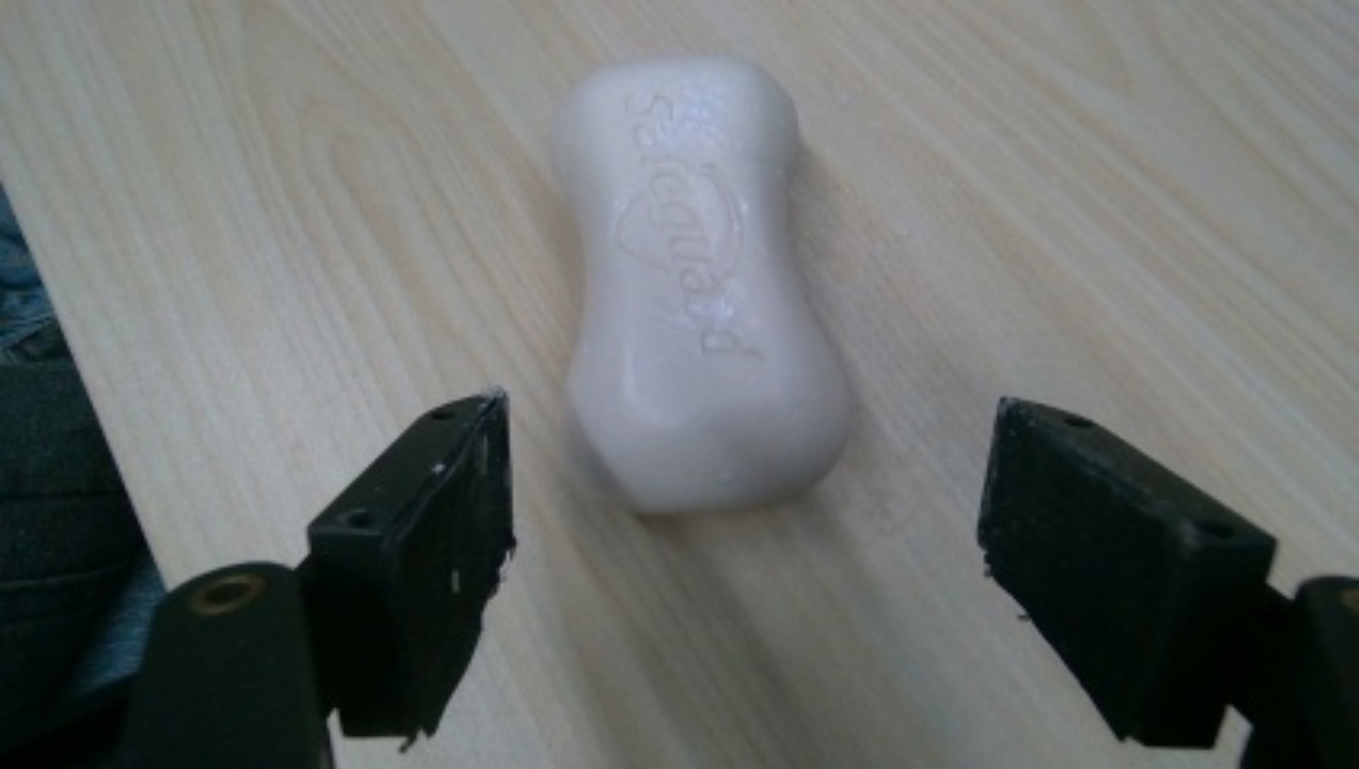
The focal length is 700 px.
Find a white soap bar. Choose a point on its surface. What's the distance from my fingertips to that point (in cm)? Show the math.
Where the fingertips would meet: pixel (733, 424), depth ≈ 11.2 cm
White soap bar: pixel (706, 386), depth ≈ 11.6 cm
Forward = object depth - fingertip depth = 11.6 - 11.2 = 0.4 cm
Right of the fingertips ≈ -0.4 cm
Down from the fingertips ≈ -0.6 cm
Distance = √(forward² + right² + down²) = √(0.4² + (-0.4)² + (-0.6)²) = 0.8 cm
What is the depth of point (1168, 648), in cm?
6.6
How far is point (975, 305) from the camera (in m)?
0.153
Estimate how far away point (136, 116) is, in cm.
16.9
